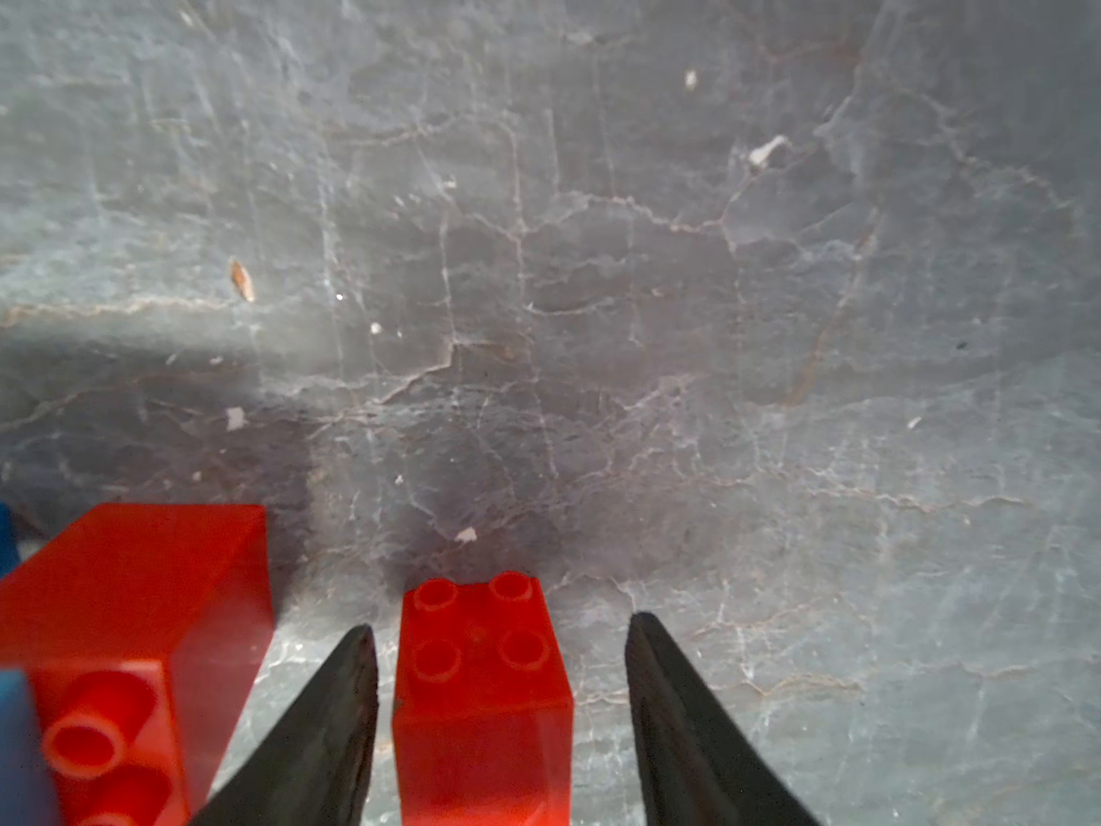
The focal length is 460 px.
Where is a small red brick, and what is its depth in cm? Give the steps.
Pixel: (480, 687)
Edges: (394, 698), (572, 698)
Size in the image = 572 - 394 = 178 px
Actual size ≈ 3.1 cm
Depth = focal length × actual size / size in the image = 460 × 3.1 / 178 = 8.0 cm
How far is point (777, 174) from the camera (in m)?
0.091
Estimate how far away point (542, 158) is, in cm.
8.5
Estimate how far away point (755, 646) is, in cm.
12.7
